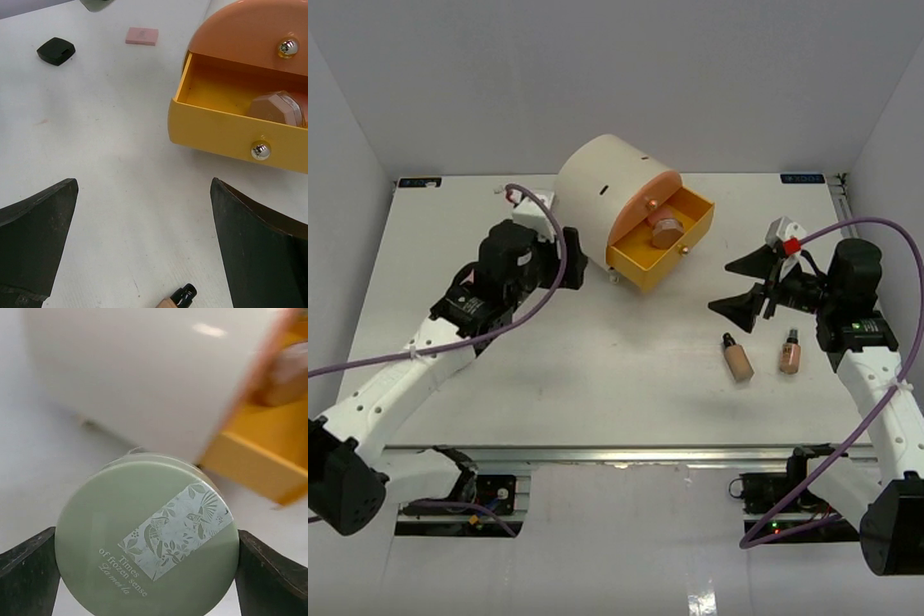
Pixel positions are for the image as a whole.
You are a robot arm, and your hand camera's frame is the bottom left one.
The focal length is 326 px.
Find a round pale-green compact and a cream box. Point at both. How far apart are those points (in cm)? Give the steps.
Round pale-green compact: pixel (147, 544), depth ≈ 12.7 cm
Cream box: pixel (142, 364), depth ≈ 20.7 cm
Gap across the image ≈ 10.4 cm
Depth gap = 20.7 - 12.7 = 8.0 cm
Distance = sqrt(gap across the image^2 + depth gap^2) = sqrt(10.4^2 + 8.0^2) = 13.1 cm
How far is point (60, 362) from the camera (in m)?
0.238
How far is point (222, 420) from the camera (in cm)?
22.7
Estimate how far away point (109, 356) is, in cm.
21.2
